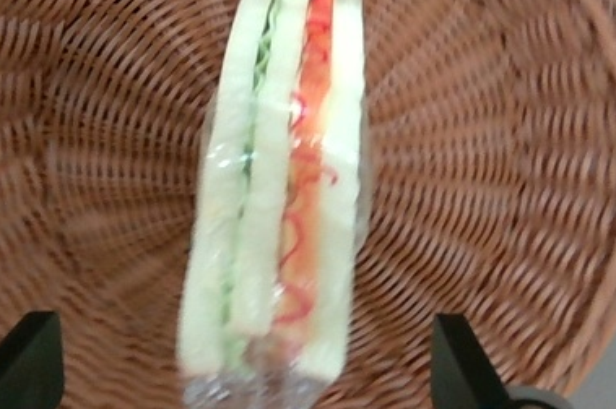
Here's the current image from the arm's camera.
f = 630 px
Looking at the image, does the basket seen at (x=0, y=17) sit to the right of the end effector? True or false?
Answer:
false
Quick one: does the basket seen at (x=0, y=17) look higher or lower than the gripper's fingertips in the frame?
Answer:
The basket seen at (x=0, y=17) is higher in the frame.
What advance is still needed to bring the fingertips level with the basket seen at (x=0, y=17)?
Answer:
9.5 cm in the pointing direction.
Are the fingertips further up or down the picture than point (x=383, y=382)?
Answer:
The fingertips are further up in the picture.
